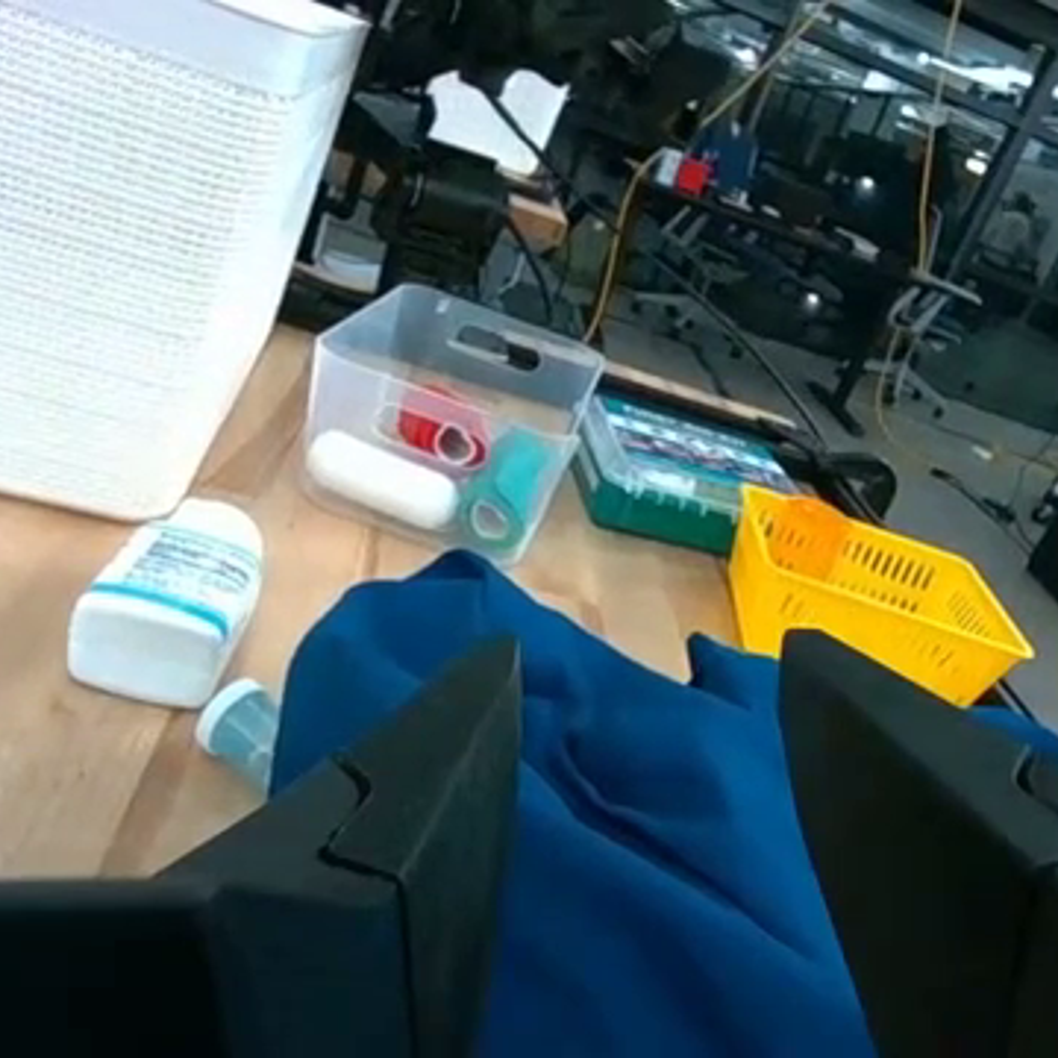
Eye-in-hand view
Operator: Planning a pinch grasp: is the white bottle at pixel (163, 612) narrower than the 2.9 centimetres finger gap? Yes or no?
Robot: No.
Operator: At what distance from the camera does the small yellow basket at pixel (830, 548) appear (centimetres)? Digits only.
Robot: 58.3
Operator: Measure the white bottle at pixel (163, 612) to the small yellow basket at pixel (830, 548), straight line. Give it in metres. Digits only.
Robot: 0.396
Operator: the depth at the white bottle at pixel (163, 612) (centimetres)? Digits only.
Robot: 31.3
